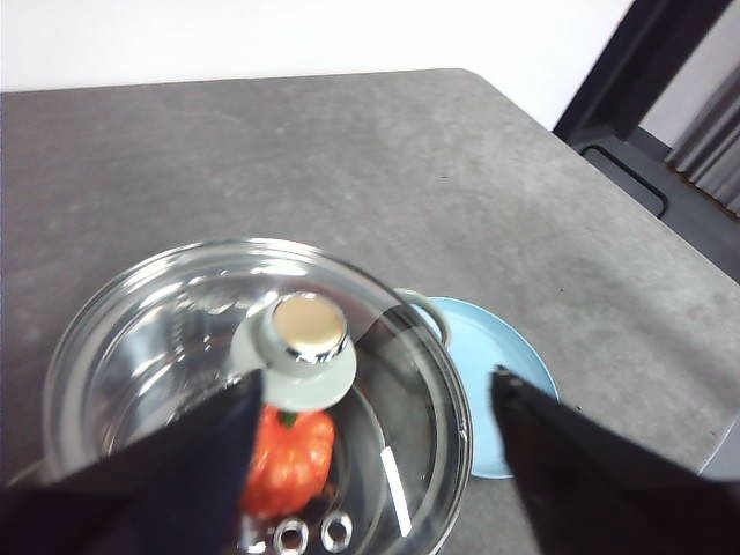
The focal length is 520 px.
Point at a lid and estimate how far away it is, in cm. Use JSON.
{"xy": [206, 312], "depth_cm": 37.6}
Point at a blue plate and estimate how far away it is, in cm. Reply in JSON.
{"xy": [483, 343], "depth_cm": 58.1}
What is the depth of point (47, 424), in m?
0.26
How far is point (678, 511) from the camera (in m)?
0.07
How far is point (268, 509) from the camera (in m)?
0.31
